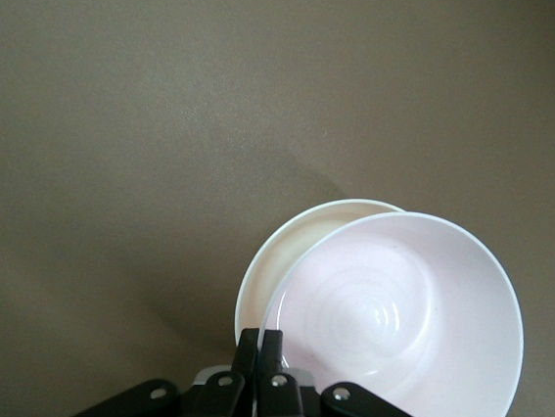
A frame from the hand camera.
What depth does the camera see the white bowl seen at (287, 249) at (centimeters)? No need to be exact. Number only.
21
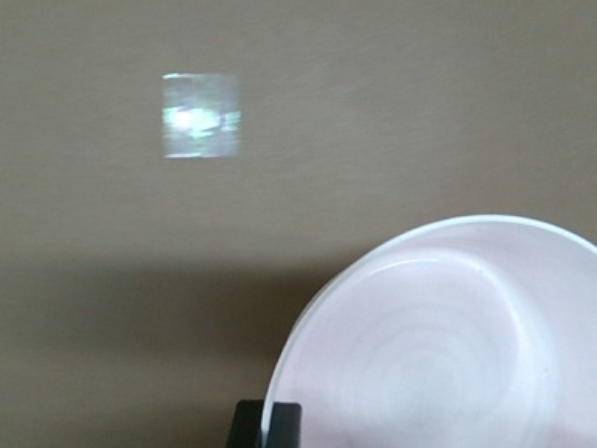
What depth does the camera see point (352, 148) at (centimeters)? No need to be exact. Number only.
22
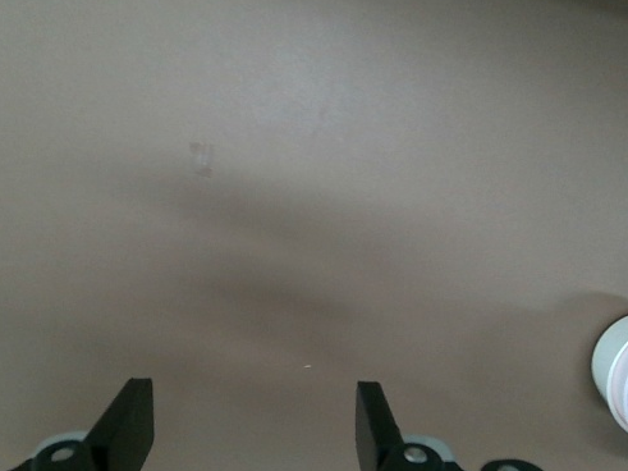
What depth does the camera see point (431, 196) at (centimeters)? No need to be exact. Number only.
46
